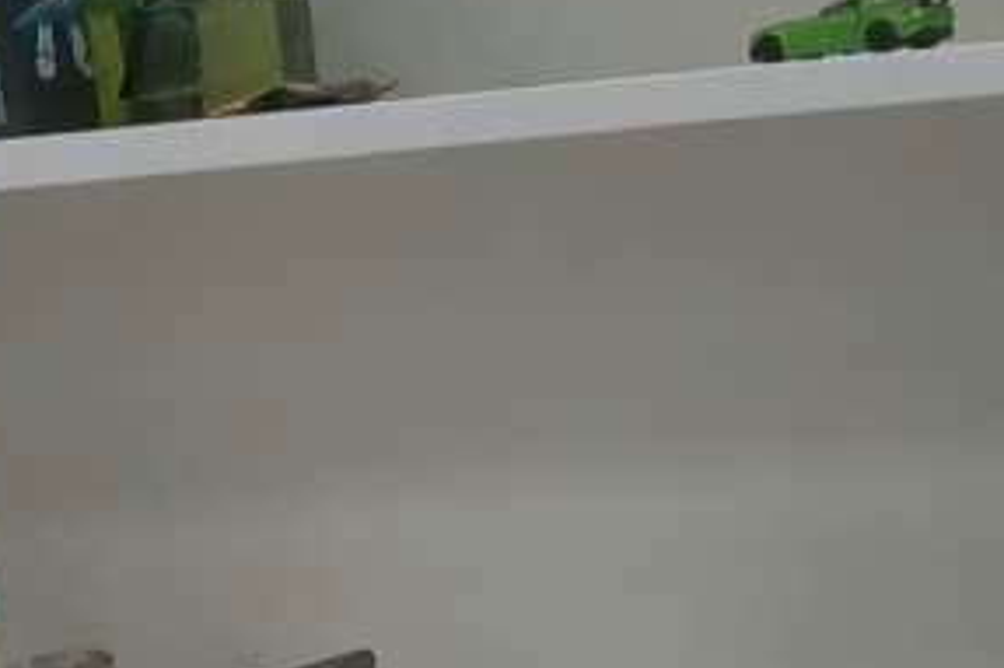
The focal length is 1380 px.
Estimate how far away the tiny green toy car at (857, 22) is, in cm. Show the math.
True span ≈ 7.6 cm
Edges: (758, 33), (953, 13)
Span in pixels = sqrt((953 - 758)^2 + (33 - 13)^2) = 196 px
Distance = focal length * true span / span in pixels = 1380 * 7.6 / 196 = 53.5 cm
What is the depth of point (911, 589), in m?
0.769
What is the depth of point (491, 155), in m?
0.733
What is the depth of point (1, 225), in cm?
75.6
